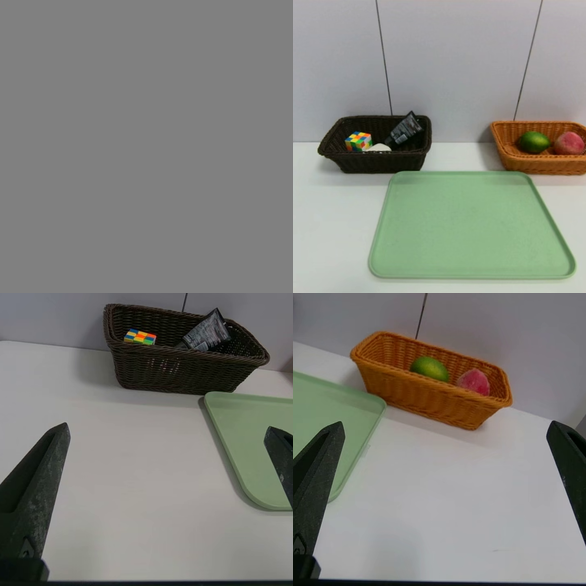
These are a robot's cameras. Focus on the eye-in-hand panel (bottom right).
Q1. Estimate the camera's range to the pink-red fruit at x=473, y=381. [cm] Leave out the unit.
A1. 51.1

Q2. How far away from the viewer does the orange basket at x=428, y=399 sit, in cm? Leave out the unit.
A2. 46.8

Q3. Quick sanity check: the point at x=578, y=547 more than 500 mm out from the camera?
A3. No.

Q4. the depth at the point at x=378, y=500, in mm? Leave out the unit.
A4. 322

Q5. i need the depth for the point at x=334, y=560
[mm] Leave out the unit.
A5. 250

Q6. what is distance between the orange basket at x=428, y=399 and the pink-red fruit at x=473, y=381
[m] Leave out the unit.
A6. 0.101

